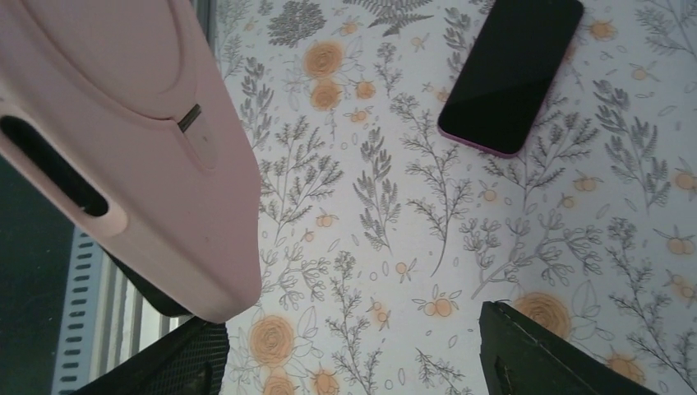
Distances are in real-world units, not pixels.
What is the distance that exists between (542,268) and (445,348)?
0.091 m

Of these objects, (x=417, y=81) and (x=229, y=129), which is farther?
(x=417, y=81)

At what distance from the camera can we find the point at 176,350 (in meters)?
0.071

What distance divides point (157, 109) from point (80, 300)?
1.149ft

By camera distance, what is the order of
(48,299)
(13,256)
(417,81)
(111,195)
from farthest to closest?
(13,256) > (48,299) > (417,81) > (111,195)

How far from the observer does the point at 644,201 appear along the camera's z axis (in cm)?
24.9

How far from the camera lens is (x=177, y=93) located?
9.2cm

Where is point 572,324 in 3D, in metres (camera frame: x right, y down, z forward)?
(0.153, 0.085, 0.240)

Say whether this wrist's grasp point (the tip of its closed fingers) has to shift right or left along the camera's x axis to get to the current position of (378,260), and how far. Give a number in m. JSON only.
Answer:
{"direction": "right", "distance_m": 0.021}

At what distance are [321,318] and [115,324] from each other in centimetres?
19.5

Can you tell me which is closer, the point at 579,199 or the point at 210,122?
the point at 210,122

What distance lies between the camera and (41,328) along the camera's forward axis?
336 mm

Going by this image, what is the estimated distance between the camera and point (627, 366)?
0.227 metres

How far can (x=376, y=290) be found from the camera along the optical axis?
0.277m

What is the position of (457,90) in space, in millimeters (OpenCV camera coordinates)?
(90, -92, 295)

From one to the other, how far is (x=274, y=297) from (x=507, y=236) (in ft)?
0.631

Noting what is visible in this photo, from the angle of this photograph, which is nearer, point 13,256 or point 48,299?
point 48,299

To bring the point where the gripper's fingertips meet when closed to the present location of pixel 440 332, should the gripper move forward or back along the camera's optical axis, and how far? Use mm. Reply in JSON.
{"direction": "forward", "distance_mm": 163}

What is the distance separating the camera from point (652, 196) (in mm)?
248

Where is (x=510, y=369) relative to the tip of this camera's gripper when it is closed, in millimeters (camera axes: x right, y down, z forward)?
(35, 5, -14)

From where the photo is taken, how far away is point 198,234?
8.0 centimetres

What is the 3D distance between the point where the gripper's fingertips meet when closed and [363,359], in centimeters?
19.2

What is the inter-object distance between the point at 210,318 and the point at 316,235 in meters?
0.216

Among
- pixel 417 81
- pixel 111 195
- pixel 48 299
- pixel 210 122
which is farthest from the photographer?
pixel 48 299

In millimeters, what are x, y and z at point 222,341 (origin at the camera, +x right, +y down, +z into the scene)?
(-34, 38, 94)

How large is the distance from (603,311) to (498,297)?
67mm

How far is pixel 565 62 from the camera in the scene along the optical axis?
288mm
